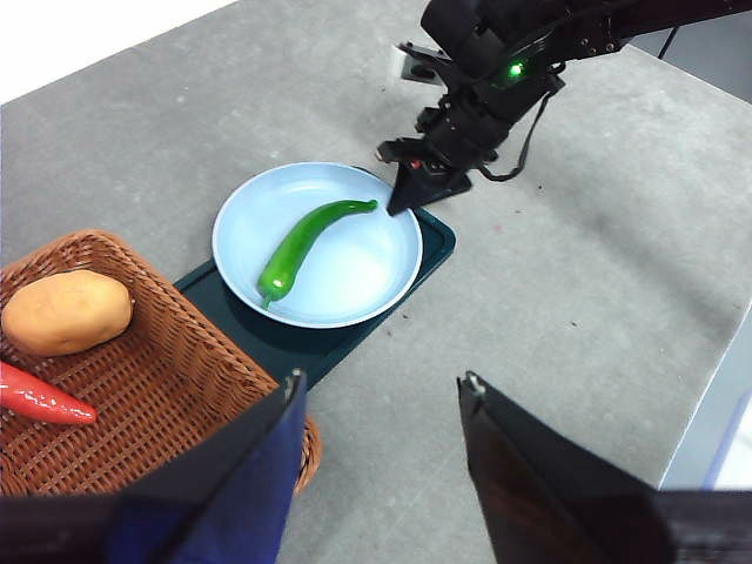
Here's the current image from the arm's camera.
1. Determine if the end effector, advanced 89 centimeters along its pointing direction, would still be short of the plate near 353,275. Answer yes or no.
No
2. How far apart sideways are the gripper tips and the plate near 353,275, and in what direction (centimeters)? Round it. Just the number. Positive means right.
-3
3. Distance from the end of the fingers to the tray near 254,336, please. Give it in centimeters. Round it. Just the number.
37
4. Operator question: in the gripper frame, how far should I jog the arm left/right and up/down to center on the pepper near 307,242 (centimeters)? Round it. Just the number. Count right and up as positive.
-8, -7
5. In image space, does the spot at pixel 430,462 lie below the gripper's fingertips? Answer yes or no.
Yes
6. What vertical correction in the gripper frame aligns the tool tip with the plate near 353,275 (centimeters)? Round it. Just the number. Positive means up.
-11
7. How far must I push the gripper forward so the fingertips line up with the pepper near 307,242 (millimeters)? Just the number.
390
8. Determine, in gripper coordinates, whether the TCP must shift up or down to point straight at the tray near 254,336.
down
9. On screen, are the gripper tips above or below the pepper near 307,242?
Below
